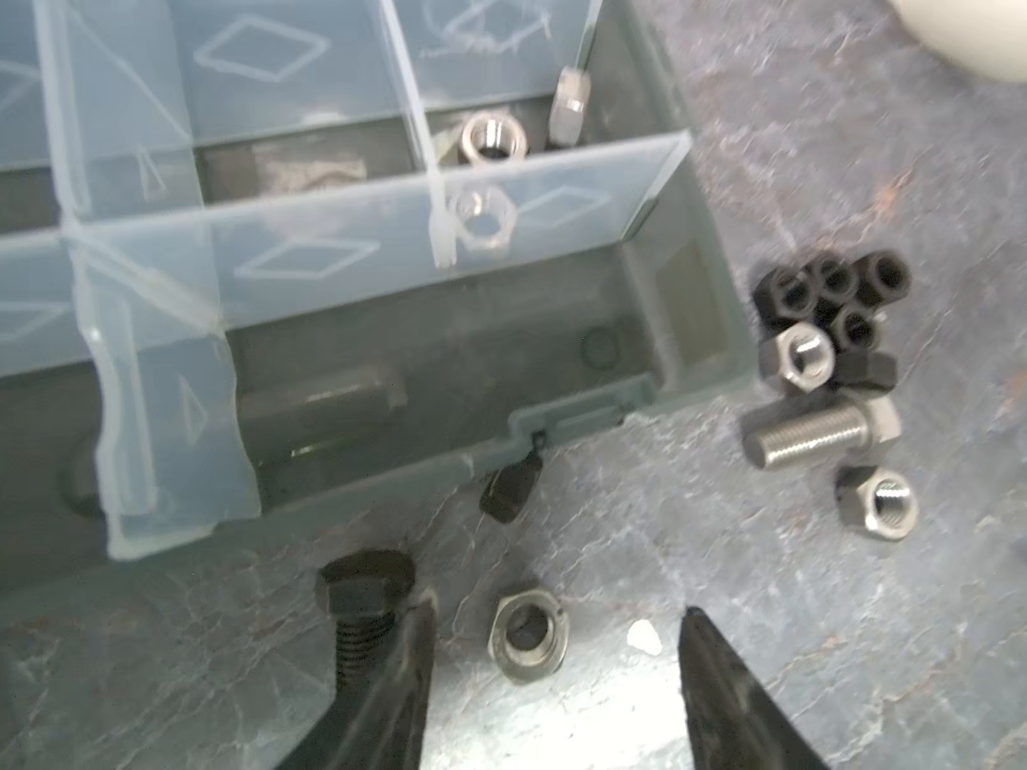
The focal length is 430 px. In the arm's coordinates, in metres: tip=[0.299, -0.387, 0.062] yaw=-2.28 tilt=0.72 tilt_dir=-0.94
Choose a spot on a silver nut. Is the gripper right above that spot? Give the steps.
Silver nut: pixel (527, 640)
Where the gripper would land: (521, 580)
Error right in the image ≈ 0.002 m
Error up in the image ≈ -0.016 m
Image right, in the arm's axes = (cos(yaw), sin(yaw)) = (cos(-2.28), sin(-2.28)) = (-0.651, -0.759)
Image up, in the arm's axes = (-sin(yaw), cos(yaw)) = (0.759, -0.651)
Move = error right · image right + error up · image up = 0.002 · (-0.651, -0.759) + (-0.016) · (0.759, -0.651) = (-0.013, 0.009) m
New position = tip + move = (0.299, -0.387) + (-0.013, 0.009) = (0.286, -0.378) m
Distance to move = √((-0.013)² + 0.009²) = 0.016 m
Lined up (within 0.02 m)? 0.016 < 0.02, so yes
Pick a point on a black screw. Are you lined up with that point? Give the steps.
Black screw: pixel (364, 601)
Where the gripper would land: (521, 580)
Error right in the image ≈ -0.045 m
Error up in the image ≈ 0.001 m
Image right, in the arm's axes = (cos(yaw), sin(yaw)) = (cos(-2.28), sin(-2.28)) = (-0.651, -0.759)
Image up, in the arm's axes = (-sin(yaw), cos(yaw)) = (0.759, -0.651)
Move = error right · image right + error up · image up = -0.045 · (-0.651, -0.759) + 0.001 · (0.759, -0.651) = (0.030, 0.034) m
New position = tip + move = (0.299, -0.387) + (0.030, 0.034) = (0.329, -0.353) m
Distance to move = √(0.030² + 0.034²) = 0.045 m
Lined up (within 0.02 m)? 0.045 ≥ 0.02, so no
